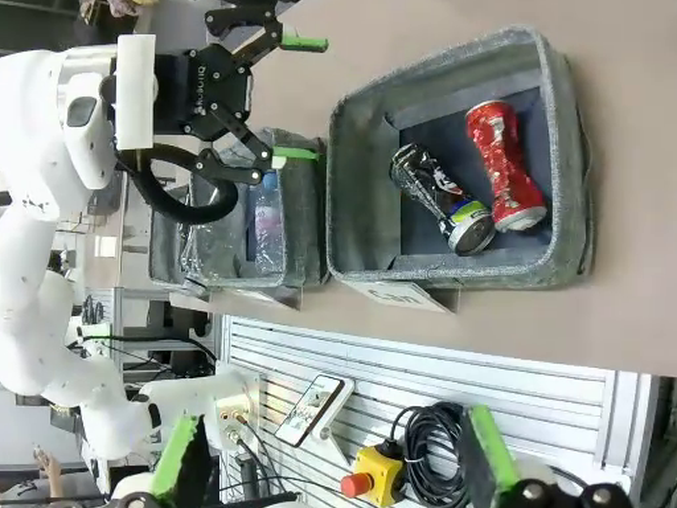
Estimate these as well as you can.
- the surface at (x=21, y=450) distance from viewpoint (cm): 458.1
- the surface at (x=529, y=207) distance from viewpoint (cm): 40.5
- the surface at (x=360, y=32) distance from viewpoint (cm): 67.0
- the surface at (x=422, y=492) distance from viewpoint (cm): 65.0
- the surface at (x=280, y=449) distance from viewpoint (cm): 98.1
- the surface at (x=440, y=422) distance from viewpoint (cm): 63.8
